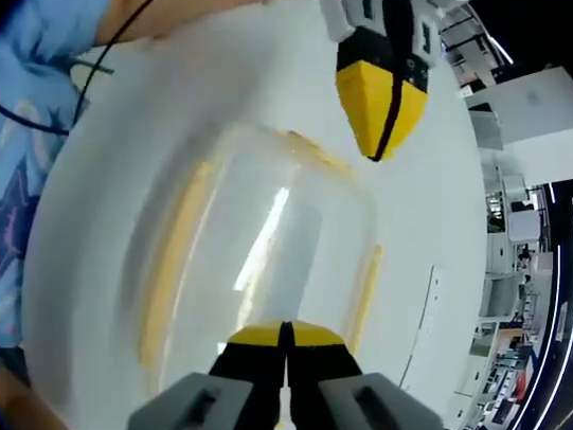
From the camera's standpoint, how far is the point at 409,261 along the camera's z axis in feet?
1.020

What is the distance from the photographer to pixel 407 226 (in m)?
0.316

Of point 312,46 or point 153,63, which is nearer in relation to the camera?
point 153,63

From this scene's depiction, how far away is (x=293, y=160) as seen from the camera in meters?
0.227

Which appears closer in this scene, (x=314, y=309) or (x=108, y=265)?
(x=108, y=265)

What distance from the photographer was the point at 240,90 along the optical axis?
20.8 centimetres

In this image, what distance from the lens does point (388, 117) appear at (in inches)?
4.22

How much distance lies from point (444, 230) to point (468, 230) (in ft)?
0.762

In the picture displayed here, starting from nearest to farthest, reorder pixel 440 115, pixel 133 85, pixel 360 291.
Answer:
pixel 133 85, pixel 360 291, pixel 440 115

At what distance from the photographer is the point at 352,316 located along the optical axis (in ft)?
0.791

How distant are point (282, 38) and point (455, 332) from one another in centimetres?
77.9

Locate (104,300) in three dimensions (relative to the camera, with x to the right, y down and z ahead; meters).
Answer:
(-0.148, 0.067, 0.126)

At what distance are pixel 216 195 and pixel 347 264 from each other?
0.162m

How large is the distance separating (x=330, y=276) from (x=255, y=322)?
95mm

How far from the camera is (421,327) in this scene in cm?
32.2

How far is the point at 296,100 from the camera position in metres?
0.241

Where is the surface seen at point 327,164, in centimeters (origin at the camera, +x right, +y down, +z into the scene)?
(4.7, -5.8, 24.9)

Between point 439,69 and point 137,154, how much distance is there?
3.943ft

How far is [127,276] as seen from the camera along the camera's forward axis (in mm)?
140

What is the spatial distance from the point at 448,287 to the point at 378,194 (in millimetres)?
330

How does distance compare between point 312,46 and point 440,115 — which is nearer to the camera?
point 312,46

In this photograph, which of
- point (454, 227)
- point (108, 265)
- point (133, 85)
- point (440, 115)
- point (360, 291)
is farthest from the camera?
point (440, 115)

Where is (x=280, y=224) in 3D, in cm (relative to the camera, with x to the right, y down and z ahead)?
(-0.6, 0.8, 21.1)
